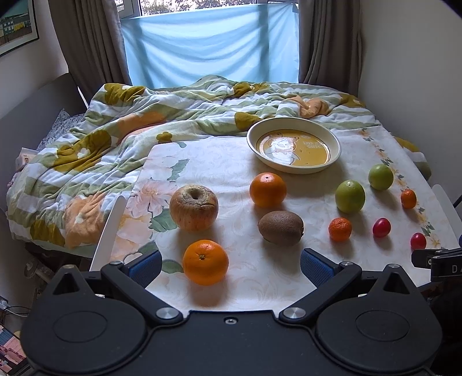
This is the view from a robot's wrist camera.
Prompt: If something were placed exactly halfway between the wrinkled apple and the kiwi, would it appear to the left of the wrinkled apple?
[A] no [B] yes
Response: [A] no

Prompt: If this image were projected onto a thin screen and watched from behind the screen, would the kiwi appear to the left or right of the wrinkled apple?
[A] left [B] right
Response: [A] left

